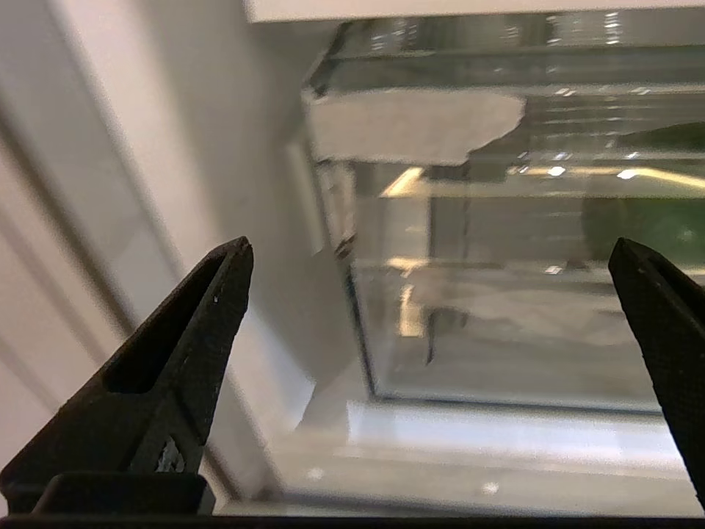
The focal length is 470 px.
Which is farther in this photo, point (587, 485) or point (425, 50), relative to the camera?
point (587, 485)

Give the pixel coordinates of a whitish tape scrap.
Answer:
(407, 136)

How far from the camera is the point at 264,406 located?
0.233m

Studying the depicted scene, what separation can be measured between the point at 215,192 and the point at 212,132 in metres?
0.020

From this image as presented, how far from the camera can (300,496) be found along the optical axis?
0.240 m

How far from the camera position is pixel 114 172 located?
0.169 m

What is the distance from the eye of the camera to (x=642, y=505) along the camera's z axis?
215mm

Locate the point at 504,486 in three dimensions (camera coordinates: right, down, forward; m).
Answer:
(0.075, 0.110, 0.227)

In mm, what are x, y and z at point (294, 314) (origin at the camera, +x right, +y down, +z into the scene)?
(-26, 22, 215)

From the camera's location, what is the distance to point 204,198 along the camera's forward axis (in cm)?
16.4

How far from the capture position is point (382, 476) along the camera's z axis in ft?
0.775

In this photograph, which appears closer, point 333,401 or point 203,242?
point 203,242

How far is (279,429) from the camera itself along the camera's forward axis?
24.3cm

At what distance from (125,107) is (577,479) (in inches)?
9.73

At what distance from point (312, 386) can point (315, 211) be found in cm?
9.6

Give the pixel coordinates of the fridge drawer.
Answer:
[510,339]

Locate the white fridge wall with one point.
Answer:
(165, 148)

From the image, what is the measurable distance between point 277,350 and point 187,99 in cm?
11.4

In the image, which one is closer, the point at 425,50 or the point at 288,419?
the point at 425,50

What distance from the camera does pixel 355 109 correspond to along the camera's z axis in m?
0.140
